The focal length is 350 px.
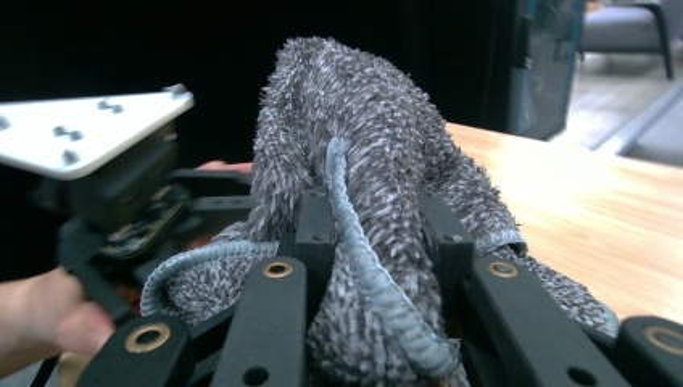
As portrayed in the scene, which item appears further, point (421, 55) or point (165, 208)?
point (421, 55)

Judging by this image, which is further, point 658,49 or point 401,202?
point 658,49

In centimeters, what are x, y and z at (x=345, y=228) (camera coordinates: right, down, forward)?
(0.1, 0.8, 8.3)

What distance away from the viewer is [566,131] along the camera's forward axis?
1853mm

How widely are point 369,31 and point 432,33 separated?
9.36 inches

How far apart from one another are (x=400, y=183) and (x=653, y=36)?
3.200 meters

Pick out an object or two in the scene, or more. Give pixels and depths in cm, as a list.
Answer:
- fuzzy grey cloth [355,145]: 10.2 cm

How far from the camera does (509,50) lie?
4.115ft

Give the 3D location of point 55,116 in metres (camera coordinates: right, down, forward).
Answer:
(-0.114, -0.030, 0.139)

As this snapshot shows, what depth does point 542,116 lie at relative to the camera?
168.9 centimetres

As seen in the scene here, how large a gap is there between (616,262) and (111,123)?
0.364 metres

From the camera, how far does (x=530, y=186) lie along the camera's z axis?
405mm

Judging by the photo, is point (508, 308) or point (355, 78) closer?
point (508, 308)

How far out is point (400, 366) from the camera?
66 mm

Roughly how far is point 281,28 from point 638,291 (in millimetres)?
1032

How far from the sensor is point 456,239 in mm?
78

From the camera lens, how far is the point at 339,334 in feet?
0.227

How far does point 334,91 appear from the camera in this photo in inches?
5.21
